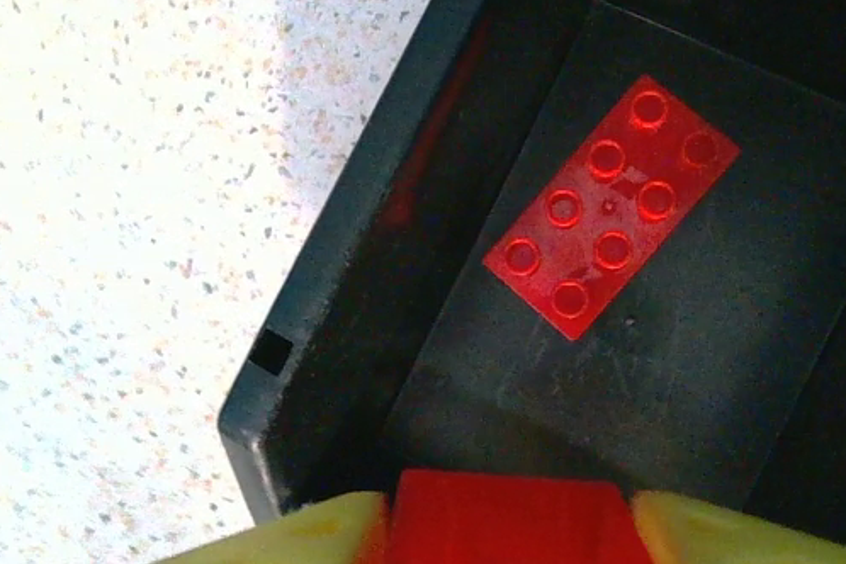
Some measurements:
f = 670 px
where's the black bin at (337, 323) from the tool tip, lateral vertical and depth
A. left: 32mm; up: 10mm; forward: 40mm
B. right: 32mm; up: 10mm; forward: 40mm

A

